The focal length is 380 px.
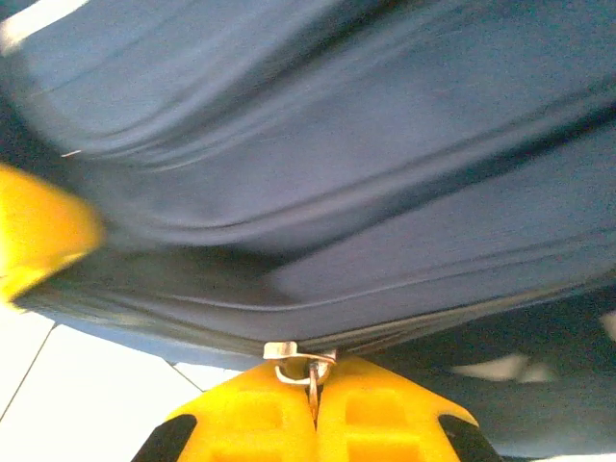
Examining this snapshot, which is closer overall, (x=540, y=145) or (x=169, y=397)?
(x=540, y=145)

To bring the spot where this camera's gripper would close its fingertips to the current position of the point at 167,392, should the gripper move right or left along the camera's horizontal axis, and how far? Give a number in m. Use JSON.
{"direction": "left", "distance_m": 0.066}

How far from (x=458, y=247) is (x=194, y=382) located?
5.35 inches

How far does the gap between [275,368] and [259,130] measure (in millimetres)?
59

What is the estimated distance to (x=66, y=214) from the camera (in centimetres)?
11.7

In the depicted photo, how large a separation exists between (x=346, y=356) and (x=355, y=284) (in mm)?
17

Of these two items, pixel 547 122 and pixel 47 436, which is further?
pixel 47 436

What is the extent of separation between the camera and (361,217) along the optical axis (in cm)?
9.1

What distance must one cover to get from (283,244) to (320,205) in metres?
0.015

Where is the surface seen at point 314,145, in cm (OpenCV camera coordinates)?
(0.2, -2.2, 9.2)

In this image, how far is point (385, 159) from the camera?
8.5cm

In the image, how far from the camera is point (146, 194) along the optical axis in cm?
12.3

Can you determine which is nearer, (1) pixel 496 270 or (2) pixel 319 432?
(2) pixel 319 432

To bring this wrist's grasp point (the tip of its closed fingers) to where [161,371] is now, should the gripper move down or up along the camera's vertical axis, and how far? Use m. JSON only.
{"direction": "down", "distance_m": 0.029}

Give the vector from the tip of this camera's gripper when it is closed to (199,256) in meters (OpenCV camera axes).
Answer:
(-0.034, -0.028, 0.019)

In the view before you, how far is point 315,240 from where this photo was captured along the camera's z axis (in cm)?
9.6

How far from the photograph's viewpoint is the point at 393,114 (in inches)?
3.32

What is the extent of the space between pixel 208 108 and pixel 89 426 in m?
0.171

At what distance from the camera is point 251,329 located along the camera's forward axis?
0.307 ft

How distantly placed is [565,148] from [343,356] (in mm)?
65

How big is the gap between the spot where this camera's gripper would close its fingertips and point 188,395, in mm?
103

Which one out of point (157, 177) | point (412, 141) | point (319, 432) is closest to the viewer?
point (319, 432)

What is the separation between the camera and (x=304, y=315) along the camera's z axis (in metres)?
0.092

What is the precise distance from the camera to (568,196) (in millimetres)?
76

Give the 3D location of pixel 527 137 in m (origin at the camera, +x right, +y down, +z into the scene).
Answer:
(0.044, -0.020, 0.076)

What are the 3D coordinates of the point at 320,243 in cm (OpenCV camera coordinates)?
(0.3, 0.2, 9.6)

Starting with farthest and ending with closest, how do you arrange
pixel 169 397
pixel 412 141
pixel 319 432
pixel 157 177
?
pixel 169 397
pixel 157 177
pixel 412 141
pixel 319 432
